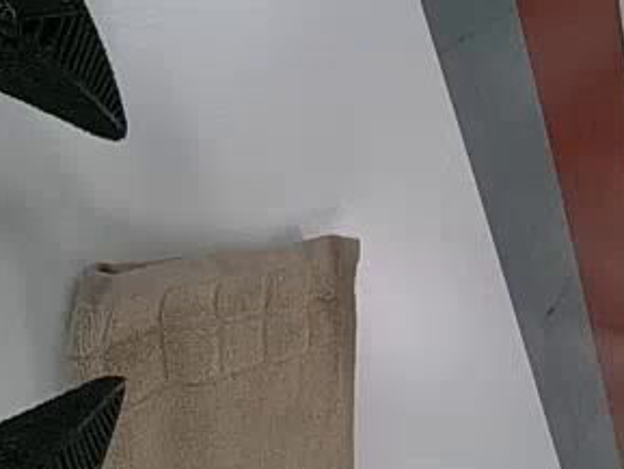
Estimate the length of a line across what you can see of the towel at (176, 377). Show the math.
Physical span ≈ 16.5 cm
Edges: (76, 377), (353, 377)
Span in pixels = 353 − 76 = 277 px
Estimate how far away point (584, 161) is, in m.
2.15
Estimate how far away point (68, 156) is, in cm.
21.4
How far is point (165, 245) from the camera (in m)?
0.24
